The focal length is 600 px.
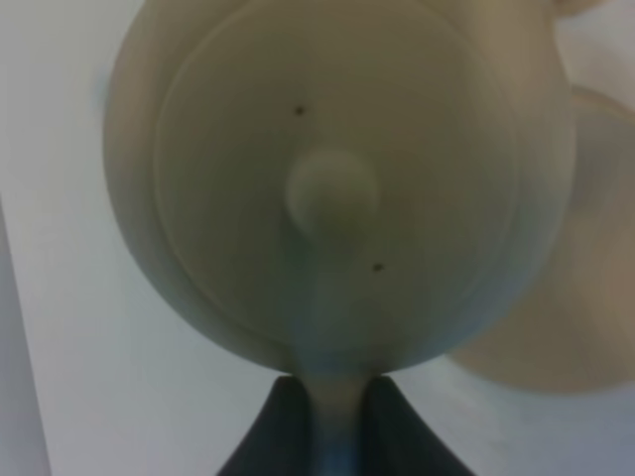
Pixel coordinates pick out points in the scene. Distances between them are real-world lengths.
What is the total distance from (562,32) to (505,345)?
11.3 centimetres

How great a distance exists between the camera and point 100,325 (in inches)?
11.95

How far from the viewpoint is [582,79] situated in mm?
194

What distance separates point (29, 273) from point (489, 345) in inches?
9.05

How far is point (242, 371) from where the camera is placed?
274mm

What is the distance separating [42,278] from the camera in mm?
310

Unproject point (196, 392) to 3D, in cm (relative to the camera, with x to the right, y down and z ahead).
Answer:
(-5.7, 7.5, 29.1)

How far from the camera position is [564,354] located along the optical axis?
0.222m

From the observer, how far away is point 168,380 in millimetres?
296

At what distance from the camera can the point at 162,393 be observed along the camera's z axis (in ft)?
0.987

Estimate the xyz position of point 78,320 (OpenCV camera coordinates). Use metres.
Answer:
(-0.120, 0.044, 0.309)

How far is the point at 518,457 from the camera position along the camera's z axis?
259 millimetres

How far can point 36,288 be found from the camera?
31.5 centimetres

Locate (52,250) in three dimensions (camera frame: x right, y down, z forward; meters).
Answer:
(-0.130, 0.007, 0.300)
